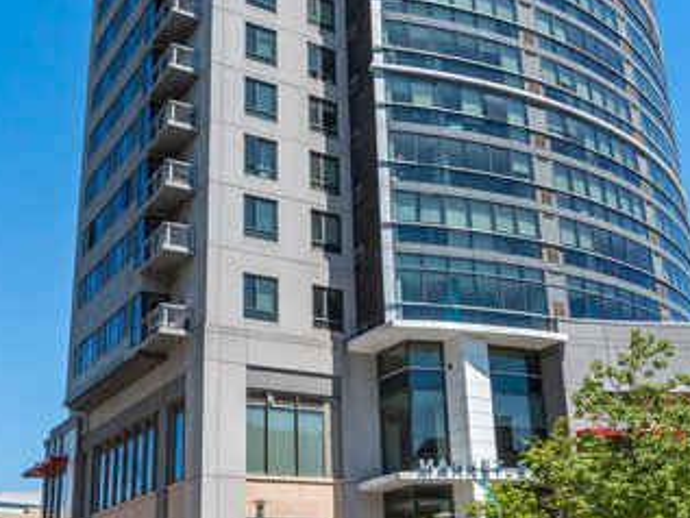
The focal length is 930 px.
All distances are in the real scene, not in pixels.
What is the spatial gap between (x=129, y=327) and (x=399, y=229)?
42.9ft

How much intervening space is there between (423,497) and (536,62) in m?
22.7

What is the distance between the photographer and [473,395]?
37959mm

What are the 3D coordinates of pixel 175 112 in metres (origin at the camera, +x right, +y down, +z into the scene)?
(-7.47, -6.46, 41.42)

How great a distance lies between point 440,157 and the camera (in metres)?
41.6

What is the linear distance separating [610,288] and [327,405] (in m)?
15.2

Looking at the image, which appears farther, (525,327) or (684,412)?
(525,327)

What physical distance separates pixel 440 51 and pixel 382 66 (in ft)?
10.7

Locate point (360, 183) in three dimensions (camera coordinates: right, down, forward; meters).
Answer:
(0.71, -3.44, 42.65)

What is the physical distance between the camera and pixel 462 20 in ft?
148

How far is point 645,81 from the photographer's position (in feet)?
183

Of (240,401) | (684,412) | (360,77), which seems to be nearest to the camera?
(684,412)

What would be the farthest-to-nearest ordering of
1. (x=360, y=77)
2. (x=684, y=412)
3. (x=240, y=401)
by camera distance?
(x=360, y=77), (x=240, y=401), (x=684, y=412)

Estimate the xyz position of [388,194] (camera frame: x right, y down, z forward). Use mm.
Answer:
(1898, -2774, 40205)

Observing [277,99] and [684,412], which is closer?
[684,412]

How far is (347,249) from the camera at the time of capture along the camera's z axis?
4198 cm

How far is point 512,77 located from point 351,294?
13.7m

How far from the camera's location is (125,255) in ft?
147

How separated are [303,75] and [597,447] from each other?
24784mm

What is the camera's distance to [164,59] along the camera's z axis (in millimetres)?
43491

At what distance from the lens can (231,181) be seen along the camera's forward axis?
39.6m

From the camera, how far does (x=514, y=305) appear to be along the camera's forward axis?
40286 mm
